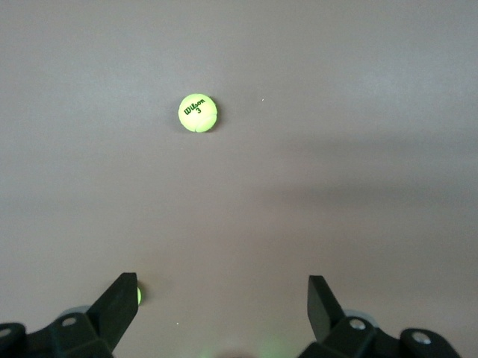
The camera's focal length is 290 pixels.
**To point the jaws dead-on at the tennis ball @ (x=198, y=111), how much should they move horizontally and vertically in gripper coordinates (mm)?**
left: 64 mm, up: 154 mm

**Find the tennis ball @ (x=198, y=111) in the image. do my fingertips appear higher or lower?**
lower

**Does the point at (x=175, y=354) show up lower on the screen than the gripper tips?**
yes

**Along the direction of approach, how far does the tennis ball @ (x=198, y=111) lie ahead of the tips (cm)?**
34.6 cm

